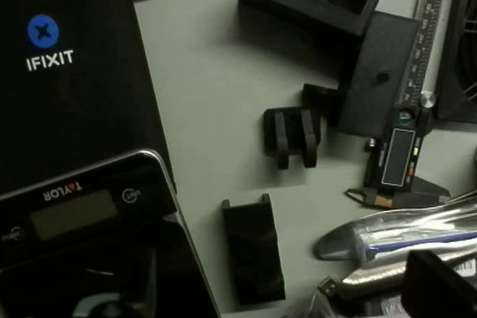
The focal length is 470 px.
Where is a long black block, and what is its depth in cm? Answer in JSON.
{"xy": [254, 252], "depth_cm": 35.2}
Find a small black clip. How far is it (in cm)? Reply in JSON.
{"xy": [292, 132], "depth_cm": 33.4}
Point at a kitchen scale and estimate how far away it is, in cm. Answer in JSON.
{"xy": [70, 224], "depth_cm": 34.4}
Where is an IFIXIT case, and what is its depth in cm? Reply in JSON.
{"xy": [51, 96], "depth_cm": 32.8}
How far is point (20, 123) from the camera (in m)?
0.34
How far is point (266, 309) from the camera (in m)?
0.38
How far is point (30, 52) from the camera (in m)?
0.32
